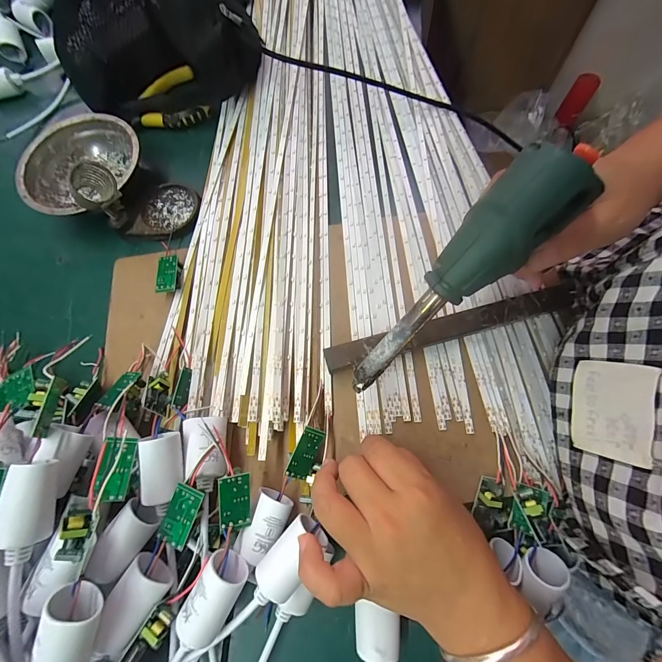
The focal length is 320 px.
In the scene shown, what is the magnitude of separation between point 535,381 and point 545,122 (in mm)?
955

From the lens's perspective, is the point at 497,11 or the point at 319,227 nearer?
the point at 319,227

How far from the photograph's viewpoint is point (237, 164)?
1.153ft

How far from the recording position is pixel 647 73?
0.793m

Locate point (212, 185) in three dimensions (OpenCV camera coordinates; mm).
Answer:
(-128, -156, 342)

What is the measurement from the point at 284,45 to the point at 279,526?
0.515m

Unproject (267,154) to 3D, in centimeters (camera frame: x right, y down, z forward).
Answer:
(-6.7, -18.8, 33.8)

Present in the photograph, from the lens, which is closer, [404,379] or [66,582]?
[66,582]

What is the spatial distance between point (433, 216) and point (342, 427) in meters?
0.224

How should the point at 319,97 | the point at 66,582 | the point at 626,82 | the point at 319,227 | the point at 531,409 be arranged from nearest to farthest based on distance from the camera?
1. the point at 66,582
2. the point at 531,409
3. the point at 319,227
4. the point at 319,97
5. the point at 626,82

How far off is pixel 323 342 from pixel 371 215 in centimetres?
14.3

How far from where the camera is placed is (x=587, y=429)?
0.203 m

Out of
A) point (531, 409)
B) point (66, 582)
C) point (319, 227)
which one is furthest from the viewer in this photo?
point (319, 227)

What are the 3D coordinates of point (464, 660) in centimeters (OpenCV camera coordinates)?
(7.3, 18.1, 17.4)

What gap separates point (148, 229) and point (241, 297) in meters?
0.138

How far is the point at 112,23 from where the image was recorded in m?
0.326

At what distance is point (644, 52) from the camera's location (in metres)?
0.752

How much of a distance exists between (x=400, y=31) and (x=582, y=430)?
0.469 meters

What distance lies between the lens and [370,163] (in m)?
0.345

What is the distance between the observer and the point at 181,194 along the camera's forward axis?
349 millimetres

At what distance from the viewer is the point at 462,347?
0.915 feet

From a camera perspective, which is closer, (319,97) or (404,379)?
(404,379)

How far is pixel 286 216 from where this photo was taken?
0.318 meters
